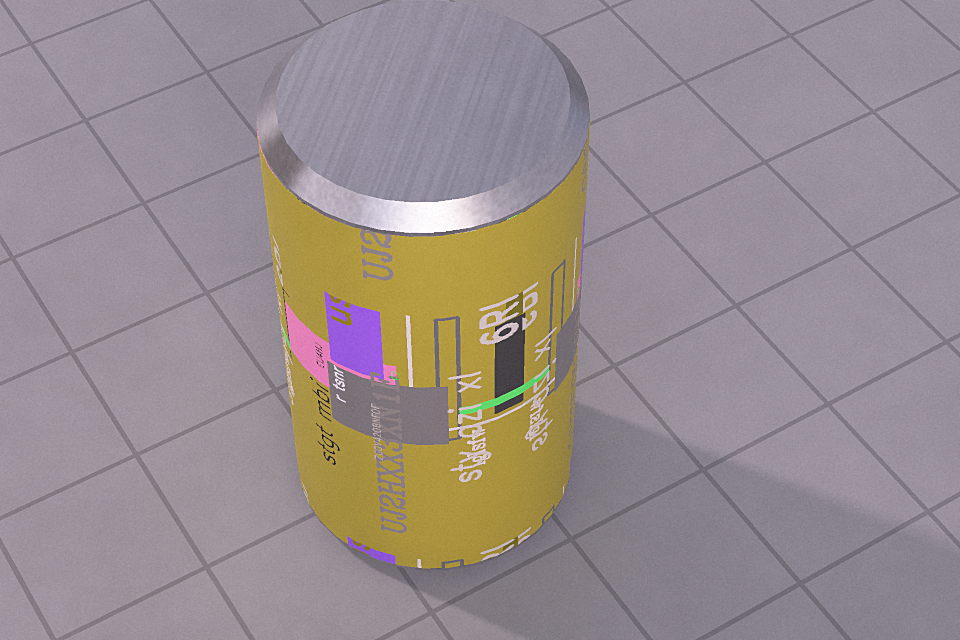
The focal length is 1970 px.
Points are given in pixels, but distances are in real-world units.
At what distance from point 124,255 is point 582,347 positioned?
0.411 ft

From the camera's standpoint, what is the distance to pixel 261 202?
53.8cm

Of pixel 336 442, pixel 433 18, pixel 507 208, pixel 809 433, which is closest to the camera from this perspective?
pixel 507 208

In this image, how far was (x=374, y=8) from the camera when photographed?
404 millimetres

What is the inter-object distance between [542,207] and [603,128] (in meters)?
0.184

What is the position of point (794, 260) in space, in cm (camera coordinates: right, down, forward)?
(8.4, -1.6, 52.3)

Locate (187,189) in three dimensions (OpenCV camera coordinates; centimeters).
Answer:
(-8.0, -3.6, 54.1)

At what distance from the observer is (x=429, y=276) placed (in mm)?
378

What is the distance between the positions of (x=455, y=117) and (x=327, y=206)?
0.032m

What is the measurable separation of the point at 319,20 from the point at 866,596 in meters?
0.244

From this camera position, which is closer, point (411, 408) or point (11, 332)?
point (411, 408)

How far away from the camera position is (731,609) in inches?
17.82

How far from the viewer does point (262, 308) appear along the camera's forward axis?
513 mm

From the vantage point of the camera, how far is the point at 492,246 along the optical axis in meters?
0.375

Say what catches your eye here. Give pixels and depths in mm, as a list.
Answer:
- can [428, 275]: 378 mm

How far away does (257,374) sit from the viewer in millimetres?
498

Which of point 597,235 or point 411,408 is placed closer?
point 411,408

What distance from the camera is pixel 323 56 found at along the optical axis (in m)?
0.394
